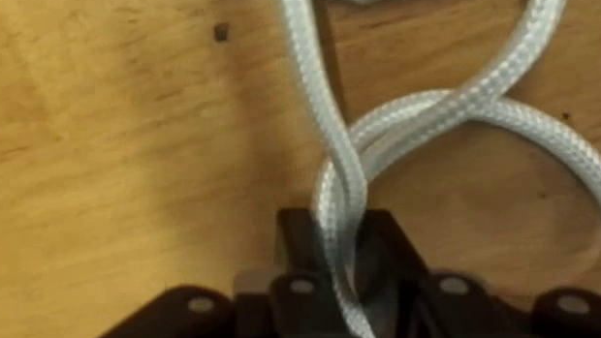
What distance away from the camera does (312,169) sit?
0.18 metres

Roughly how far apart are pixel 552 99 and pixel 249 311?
0.295 ft

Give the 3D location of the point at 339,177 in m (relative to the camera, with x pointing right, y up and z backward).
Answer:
(0.009, -0.002, -0.172)

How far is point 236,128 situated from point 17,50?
6.2 cm

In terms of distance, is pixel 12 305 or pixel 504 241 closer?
pixel 504 241

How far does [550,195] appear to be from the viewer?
0.18 metres

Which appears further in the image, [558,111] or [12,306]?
[12,306]

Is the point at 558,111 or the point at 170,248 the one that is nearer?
the point at 558,111

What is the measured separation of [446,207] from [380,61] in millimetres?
41

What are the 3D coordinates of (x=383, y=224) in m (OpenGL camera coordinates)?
(0.018, -0.012, -0.160)

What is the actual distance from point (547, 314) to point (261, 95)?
0.09m

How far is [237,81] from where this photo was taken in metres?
0.18

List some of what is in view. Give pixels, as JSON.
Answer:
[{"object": "thin white cord", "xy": [464, 104]}]

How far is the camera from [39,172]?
0.629 ft

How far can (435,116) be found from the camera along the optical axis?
0.559ft

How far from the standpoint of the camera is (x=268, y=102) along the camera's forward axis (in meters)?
0.18

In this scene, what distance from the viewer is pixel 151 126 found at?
0.18m

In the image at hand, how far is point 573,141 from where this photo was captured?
0.17 m
